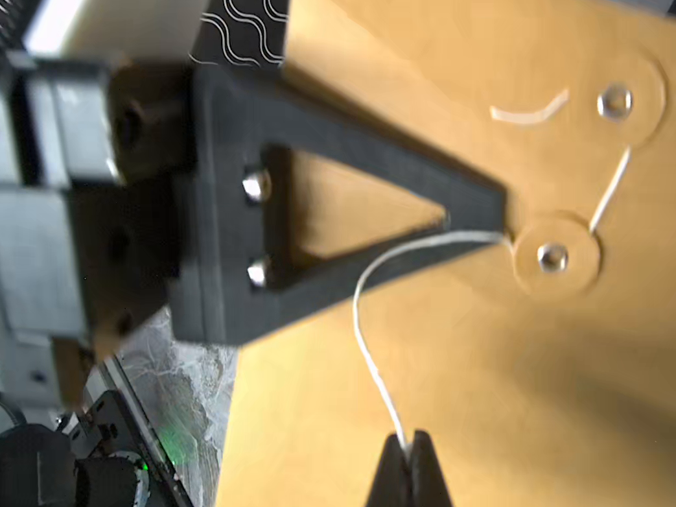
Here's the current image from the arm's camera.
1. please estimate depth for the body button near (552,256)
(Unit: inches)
It's 4.5 inches away.
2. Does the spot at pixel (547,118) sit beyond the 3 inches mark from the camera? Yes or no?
yes
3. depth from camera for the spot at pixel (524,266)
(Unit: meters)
Depth: 0.115 meters.
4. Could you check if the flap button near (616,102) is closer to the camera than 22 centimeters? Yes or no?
yes
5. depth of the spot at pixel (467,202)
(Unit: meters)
It's about 0.110 meters away.
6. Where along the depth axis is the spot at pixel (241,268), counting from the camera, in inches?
It's about 4.6 inches away.
